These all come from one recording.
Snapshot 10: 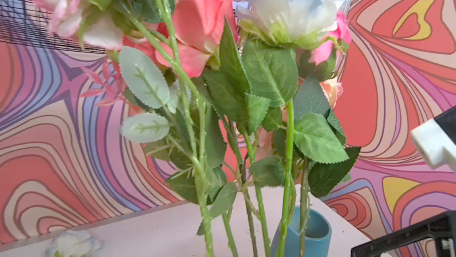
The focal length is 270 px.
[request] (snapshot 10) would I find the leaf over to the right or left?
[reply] Right
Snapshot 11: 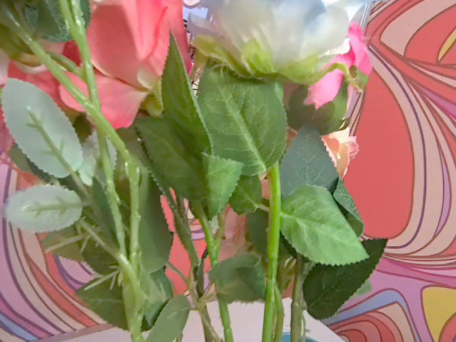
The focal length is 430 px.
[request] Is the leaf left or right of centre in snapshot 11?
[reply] Right
